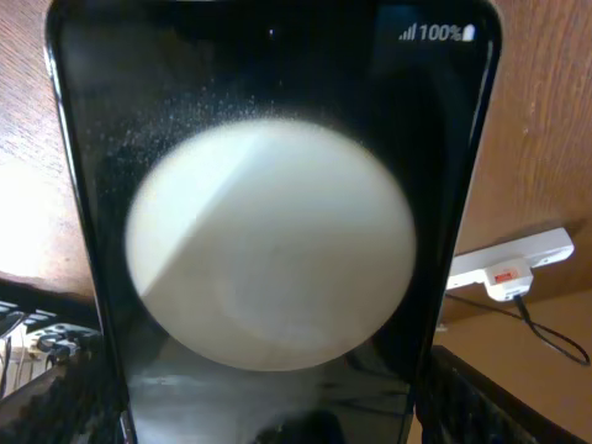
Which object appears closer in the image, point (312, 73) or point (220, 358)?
point (312, 73)

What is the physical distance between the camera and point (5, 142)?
231mm

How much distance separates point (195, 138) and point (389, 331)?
0.054 meters

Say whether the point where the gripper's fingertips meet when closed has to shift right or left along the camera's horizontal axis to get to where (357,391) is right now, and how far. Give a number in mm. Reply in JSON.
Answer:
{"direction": "right", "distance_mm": 20}

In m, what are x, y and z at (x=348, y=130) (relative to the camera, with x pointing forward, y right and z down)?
(0.066, 0.009, -0.015)

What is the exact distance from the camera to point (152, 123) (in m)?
0.066

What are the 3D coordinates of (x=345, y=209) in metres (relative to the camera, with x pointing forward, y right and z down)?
(0.072, 0.009, -0.002)

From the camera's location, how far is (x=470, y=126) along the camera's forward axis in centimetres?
6.6

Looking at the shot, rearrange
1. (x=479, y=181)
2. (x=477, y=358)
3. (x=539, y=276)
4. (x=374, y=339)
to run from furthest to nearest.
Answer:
(x=477, y=358) → (x=539, y=276) → (x=479, y=181) → (x=374, y=339)

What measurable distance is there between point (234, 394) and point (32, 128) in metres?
0.215

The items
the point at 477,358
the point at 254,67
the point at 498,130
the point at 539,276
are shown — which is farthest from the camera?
the point at 477,358

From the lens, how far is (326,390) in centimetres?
9.2

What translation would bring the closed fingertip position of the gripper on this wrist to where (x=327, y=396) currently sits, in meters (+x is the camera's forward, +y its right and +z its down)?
(-0.002, 0.013, 0.007)

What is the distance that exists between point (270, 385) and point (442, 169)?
59mm

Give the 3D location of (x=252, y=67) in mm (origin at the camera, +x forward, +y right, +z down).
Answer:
(61, -7, -24)

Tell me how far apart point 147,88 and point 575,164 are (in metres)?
0.406

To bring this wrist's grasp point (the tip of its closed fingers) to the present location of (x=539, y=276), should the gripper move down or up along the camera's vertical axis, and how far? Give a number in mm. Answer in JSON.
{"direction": "down", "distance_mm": 56}

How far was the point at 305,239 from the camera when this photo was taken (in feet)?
0.245

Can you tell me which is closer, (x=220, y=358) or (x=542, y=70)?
(x=220, y=358)

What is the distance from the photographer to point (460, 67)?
0.202 feet

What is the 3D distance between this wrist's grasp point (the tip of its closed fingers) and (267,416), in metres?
0.013

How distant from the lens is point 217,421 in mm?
96

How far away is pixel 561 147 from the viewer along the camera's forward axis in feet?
1.102

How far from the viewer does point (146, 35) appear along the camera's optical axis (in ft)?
0.188

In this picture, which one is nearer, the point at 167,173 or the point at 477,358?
the point at 167,173

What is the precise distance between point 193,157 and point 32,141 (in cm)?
22.2
